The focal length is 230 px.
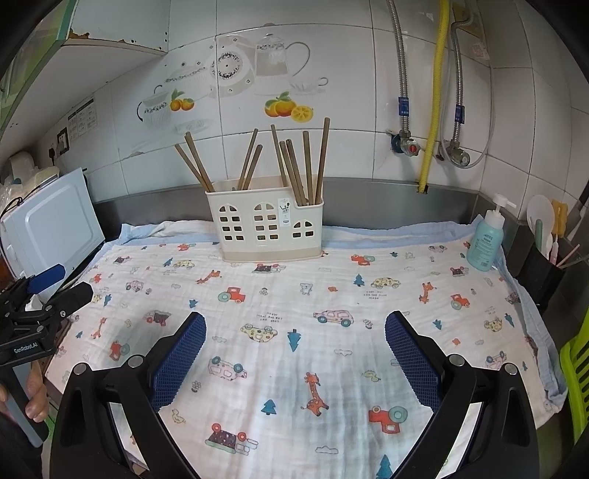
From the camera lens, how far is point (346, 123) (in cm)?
40.9

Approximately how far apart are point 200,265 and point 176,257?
75 mm

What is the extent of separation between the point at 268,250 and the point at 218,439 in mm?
314

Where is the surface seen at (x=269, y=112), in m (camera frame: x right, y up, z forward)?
(-0.051, 0.285, 0.406)

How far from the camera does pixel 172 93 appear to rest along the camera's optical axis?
37.0 cm

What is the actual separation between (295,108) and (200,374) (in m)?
0.49

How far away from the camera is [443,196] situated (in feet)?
1.48

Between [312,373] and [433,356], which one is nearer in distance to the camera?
[433,356]

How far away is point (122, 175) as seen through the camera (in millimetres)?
487

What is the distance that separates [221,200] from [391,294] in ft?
1.03

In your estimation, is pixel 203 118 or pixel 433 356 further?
pixel 203 118

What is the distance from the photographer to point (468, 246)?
428mm

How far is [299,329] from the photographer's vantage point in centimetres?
29.2

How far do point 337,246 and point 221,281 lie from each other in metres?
0.23

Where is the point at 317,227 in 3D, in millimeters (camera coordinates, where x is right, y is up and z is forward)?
(42, 40, 392)

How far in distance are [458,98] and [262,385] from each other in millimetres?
618

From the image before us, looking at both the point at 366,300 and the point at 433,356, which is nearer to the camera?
the point at 433,356

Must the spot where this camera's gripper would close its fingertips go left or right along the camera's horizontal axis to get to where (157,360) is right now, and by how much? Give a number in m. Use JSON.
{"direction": "left", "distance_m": 0.047}

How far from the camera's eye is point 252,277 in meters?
0.39

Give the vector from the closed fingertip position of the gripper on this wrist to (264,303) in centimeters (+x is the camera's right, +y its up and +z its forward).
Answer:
(-4.5, -4.2, 20.4)

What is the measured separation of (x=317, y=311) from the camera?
1.040 feet

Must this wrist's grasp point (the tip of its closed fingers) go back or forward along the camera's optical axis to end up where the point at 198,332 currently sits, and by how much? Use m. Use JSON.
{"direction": "back", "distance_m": 0.039}

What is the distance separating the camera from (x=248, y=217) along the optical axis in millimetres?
369

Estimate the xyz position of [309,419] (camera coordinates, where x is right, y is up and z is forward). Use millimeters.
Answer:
(16, -176, 188)

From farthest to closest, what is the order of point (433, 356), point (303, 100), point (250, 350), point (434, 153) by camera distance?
point (434, 153) > point (303, 100) > point (250, 350) > point (433, 356)

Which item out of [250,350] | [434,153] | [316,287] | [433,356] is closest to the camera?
[433,356]

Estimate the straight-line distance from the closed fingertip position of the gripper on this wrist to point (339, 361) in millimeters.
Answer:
162
